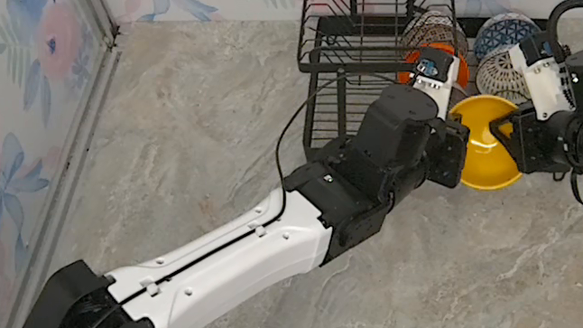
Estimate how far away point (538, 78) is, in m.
0.743
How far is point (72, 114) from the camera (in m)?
1.171
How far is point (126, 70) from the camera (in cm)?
117.1
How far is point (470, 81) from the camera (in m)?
1.092
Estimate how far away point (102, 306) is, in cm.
46.6
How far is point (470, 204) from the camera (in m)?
1.006
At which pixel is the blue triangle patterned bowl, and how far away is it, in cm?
(509, 30), 115.5 cm
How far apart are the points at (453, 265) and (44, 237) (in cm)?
61.3
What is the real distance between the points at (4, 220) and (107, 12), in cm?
43.2
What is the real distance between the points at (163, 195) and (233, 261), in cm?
54.4
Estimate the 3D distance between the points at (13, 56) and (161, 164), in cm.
26.1
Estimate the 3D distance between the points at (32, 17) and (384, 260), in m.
0.649
